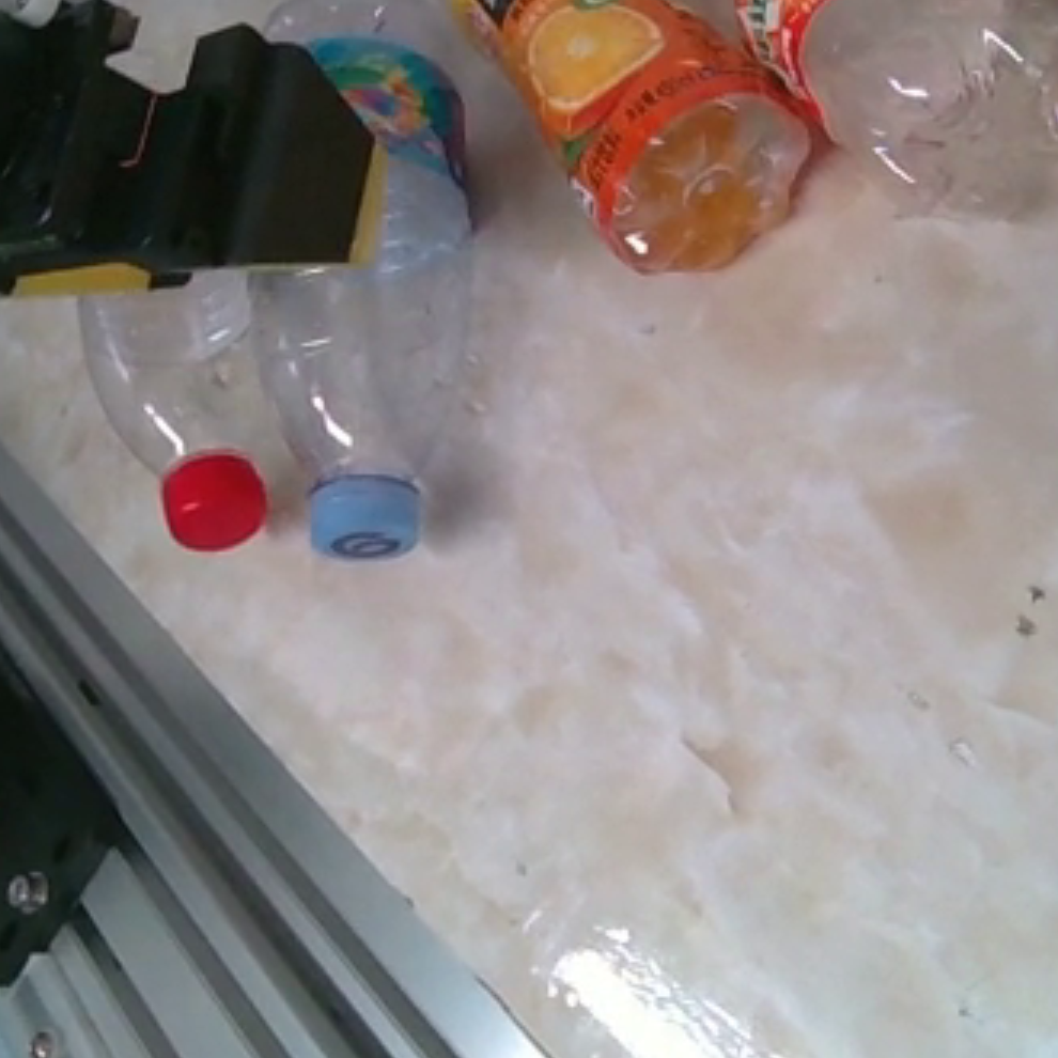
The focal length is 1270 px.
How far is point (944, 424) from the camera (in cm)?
31.6
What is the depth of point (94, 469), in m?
0.508
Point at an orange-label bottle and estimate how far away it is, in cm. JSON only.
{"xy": [597, 49], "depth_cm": 34.5}
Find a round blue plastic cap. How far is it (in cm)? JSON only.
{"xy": [360, 517], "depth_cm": 35.4}
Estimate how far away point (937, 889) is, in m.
0.277
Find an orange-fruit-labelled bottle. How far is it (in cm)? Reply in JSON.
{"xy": [674, 133], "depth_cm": 32.4}
